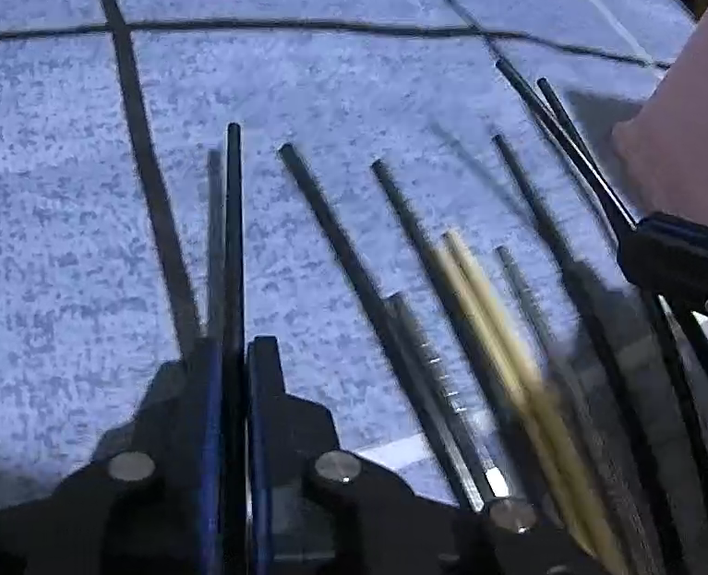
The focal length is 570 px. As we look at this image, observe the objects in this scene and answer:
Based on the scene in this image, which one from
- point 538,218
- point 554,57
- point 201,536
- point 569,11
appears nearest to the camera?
point 201,536

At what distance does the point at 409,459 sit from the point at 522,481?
0.035 metres

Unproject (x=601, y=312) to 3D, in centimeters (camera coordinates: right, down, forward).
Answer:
(8.8, 1.1, 18.7)

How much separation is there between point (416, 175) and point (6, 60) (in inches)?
5.60

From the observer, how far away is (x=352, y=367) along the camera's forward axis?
145 millimetres

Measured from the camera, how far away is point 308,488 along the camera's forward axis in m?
0.081

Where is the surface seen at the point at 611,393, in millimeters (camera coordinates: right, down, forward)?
(86, 36, 172)

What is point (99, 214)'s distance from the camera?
138 mm

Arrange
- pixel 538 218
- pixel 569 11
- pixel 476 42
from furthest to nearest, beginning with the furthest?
1. pixel 569 11
2. pixel 476 42
3. pixel 538 218

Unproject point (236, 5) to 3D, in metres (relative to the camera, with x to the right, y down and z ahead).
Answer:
(-0.043, -0.110, 0.199)

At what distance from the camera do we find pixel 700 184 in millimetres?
212

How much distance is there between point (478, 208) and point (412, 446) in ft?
0.281

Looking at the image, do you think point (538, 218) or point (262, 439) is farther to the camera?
point (538, 218)

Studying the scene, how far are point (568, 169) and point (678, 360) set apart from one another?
89 mm

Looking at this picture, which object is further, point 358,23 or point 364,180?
point 358,23

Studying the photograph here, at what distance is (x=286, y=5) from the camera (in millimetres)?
210

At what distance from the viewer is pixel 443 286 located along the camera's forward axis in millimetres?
168

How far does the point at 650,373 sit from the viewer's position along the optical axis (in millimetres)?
183

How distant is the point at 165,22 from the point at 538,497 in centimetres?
19.8

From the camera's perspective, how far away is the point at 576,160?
20.7 cm

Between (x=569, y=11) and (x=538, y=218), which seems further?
(x=569, y=11)

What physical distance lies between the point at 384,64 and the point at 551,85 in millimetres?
92

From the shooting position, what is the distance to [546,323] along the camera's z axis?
0.175 meters
